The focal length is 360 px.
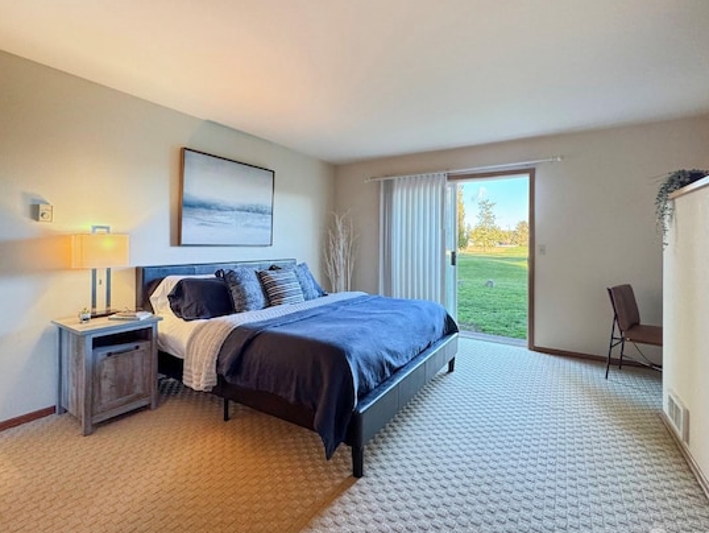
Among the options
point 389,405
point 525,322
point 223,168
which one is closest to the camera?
point 389,405

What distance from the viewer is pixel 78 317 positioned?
100 inches

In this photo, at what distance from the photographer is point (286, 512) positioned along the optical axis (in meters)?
1.71

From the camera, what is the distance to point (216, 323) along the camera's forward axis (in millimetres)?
2544

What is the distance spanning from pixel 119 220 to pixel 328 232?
3.02m

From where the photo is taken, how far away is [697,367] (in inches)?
82.0

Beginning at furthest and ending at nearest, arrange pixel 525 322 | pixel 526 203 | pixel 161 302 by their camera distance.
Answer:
pixel 525 322
pixel 526 203
pixel 161 302

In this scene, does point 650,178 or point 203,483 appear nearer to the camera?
point 203,483

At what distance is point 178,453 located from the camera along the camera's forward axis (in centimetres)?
211

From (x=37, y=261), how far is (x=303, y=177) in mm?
3179

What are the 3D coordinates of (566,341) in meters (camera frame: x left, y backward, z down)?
(-2.31, -4.22, 0.80)

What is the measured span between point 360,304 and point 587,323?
2.56 metres

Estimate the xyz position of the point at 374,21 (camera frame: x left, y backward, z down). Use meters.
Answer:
(-0.11, -1.91, -1.34)

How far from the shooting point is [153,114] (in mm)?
3014

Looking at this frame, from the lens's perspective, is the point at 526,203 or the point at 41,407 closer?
the point at 41,407

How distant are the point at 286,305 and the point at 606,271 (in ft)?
11.0

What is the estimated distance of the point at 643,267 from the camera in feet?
12.6

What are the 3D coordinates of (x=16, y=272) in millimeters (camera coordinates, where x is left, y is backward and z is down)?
(2287, -2280, 36)

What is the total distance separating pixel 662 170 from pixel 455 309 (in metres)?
2.54

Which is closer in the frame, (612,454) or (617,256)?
(612,454)

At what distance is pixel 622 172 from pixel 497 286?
2.19 m

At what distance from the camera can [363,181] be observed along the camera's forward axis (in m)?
5.28

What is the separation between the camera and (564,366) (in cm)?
385
